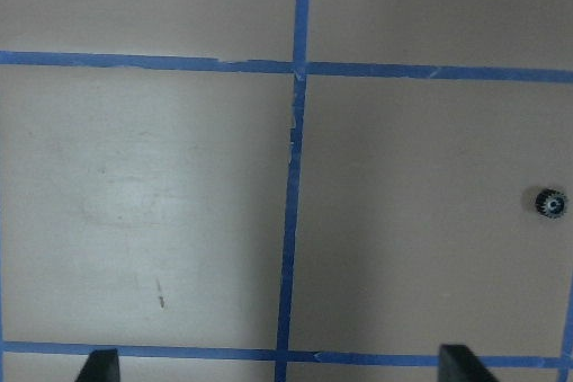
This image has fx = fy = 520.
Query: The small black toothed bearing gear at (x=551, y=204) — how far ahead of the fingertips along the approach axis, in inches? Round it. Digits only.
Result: 10
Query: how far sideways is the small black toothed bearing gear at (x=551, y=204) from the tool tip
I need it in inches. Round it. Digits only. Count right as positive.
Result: +9
